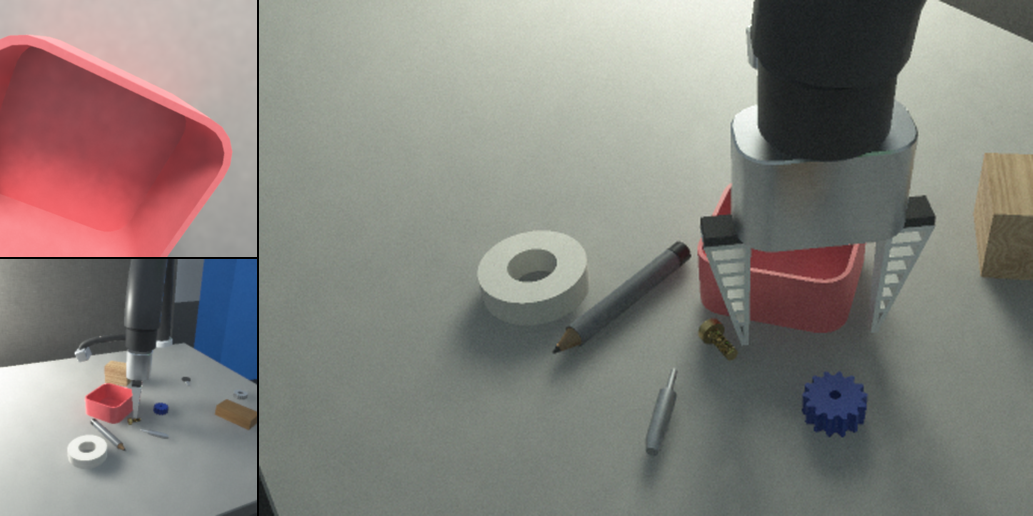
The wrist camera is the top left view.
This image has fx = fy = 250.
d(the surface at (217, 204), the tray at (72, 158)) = 3.4 inches
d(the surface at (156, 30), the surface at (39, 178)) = 3.6 inches
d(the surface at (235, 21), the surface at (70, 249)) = 5.1 inches
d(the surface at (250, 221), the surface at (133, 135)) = 3.5 inches
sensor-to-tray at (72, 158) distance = 4.9 inches
